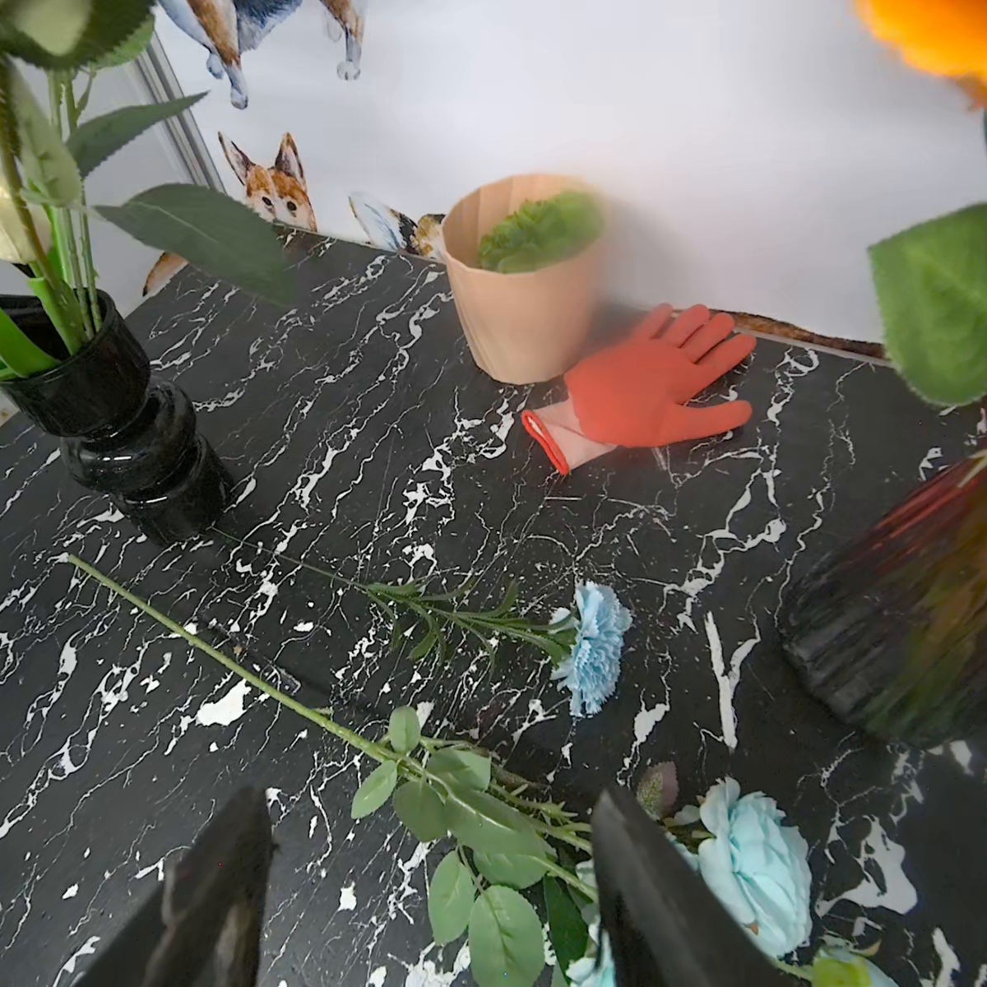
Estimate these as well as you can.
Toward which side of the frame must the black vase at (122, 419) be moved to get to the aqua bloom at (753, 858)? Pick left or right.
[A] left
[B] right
[B]
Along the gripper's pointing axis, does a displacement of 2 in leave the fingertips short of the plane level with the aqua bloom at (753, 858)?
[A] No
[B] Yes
[B]
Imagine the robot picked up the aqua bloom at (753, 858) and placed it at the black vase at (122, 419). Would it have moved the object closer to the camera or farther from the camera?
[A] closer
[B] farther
[B]
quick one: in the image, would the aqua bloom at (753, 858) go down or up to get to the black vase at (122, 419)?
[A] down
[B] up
[B]
